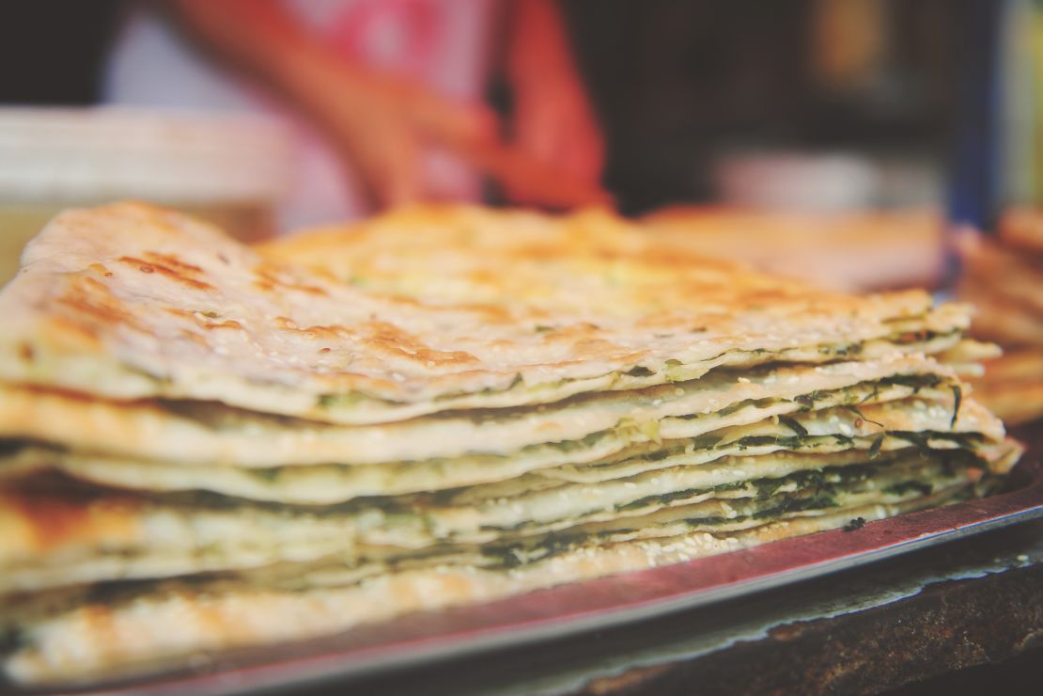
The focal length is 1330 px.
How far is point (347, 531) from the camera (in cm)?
55.7
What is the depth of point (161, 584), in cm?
54.9
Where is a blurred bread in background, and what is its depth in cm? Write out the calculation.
Position in the image: (815, 244)
Edges: (646, 227), (941, 256)
Size in pixels = sqrt((941 - 646)^2 + (256 - 227)^2) = 296 px
True size ≈ 24.0 cm
Distance from the camera = focal length * true size / size in pixels = 1330 * 24.0 / 296 = 107.8 cm
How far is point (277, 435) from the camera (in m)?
0.55
